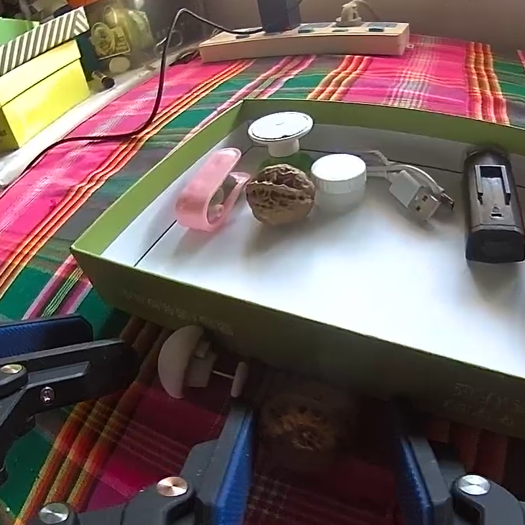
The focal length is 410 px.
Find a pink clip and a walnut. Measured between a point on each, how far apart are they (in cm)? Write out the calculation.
Pink clip: pixel (208, 197), depth ≈ 17.9 cm
Walnut: pixel (278, 193), depth ≈ 17.4 cm
Difference in the image plane ≈ 3.3 cm
Depth difference = 17.9 - 17.4 = 0.5 cm
Straight-line distance = sqrt(difference in the image plane^2 + depth difference^2) = sqrt(3.3^2 + 0.5^2) = 3.3 cm
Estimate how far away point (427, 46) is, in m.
0.395
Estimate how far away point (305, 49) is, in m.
0.394
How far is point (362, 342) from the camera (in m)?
0.106
